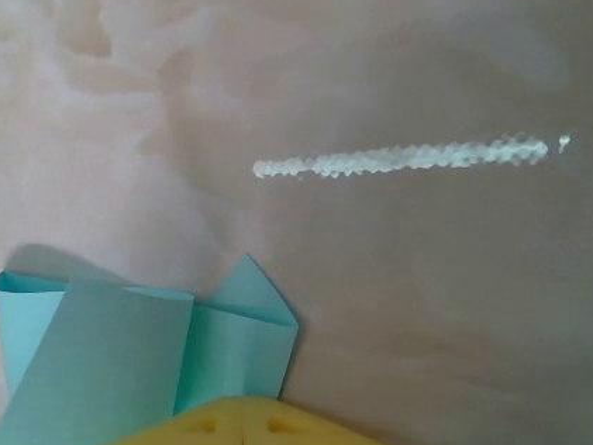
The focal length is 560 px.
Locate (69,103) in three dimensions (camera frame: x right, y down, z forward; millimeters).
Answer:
(-42, -22, 100)

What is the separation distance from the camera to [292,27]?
0.246ft

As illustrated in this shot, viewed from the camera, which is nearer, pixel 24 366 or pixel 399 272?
pixel 399 272

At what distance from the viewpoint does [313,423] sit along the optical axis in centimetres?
8.1

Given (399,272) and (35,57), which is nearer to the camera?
(399,272)

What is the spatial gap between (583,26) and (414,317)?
0.129ft

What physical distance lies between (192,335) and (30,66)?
61mm

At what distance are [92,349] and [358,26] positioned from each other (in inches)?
2.86

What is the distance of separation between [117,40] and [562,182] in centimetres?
7.1

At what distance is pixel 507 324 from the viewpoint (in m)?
0.070

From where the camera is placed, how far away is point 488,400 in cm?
7.3

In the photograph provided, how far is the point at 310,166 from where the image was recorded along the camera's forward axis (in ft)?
0.257

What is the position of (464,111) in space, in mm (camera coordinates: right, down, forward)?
(20, -13, 67)

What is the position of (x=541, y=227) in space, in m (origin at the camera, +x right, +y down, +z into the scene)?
(0.028, 0.001, 0.066)

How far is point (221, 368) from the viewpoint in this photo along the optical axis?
91mm

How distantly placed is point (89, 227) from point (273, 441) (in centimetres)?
5.5

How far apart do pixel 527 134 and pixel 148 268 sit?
0.065 metres

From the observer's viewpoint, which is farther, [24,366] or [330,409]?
[24,366]

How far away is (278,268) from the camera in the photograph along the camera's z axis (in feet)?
0.277

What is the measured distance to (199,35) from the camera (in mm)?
83

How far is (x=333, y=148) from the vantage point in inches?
2.99
